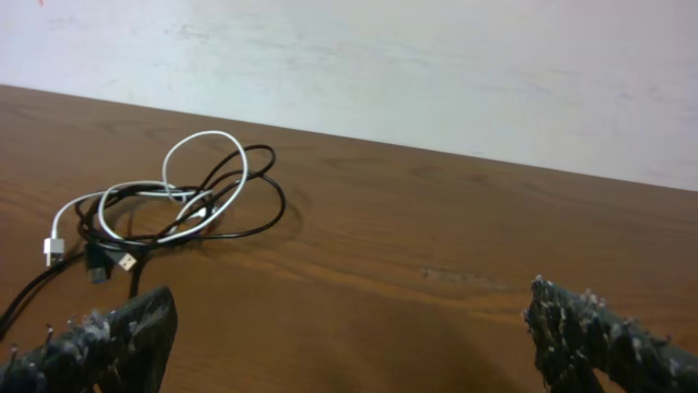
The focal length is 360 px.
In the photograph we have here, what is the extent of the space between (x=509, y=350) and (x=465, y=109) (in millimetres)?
366

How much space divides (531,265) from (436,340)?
0.152 meters

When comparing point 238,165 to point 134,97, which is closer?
point 238,165

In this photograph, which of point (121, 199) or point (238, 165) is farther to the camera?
point (238, 165)

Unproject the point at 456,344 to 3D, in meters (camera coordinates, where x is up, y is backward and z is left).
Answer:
(-0.119, -0.281, -0.088)

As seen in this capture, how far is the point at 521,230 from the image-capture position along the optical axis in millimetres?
418

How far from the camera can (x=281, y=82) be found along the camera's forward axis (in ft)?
1.905

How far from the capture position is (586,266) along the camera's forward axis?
0.371 metres

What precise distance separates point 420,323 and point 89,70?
0.729m

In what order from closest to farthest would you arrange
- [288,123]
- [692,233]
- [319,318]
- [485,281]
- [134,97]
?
[319,318] → [485,281] → [692,233] → [288,123] → [134,97]

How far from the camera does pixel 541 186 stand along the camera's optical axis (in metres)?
0.516

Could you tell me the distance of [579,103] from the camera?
50.2 centimetres

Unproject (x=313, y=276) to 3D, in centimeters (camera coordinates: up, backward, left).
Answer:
(-7.6, -33.2, 3.0)

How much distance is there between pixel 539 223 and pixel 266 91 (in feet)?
1.491

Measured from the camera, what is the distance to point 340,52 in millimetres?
537

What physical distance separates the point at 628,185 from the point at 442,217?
1.099ft

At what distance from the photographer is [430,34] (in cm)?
50.0

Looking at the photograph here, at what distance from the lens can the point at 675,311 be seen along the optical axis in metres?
0.328

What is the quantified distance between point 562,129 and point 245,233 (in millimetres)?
474

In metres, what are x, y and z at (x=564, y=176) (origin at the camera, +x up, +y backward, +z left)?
(0.029, -0.544, -0.339)

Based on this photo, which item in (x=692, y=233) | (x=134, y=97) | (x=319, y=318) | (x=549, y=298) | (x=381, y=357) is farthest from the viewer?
(x=134, y=97)

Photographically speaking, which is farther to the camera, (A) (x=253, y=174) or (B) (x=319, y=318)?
(A) (x=253, y=174)

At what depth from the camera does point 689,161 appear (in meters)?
0.512
